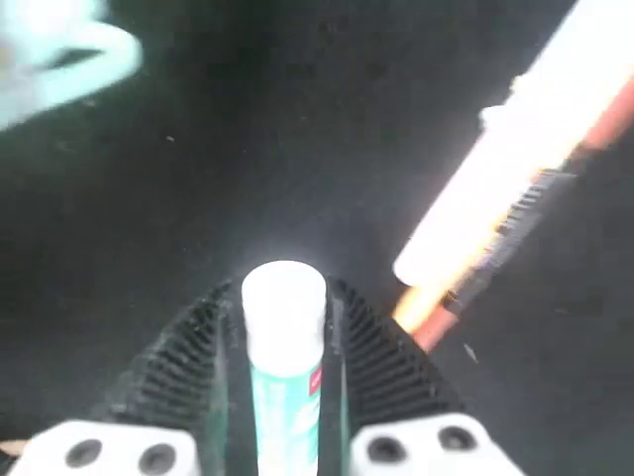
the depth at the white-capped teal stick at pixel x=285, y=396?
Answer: 13.1 cm
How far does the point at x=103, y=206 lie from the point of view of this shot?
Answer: 16.8 cm
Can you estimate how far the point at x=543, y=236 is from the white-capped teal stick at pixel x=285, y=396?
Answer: 12.3 cm
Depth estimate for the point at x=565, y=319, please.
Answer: 19.8 cm
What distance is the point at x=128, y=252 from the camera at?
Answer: 17.5 cm
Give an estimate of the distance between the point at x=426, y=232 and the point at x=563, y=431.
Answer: 12.9 cm
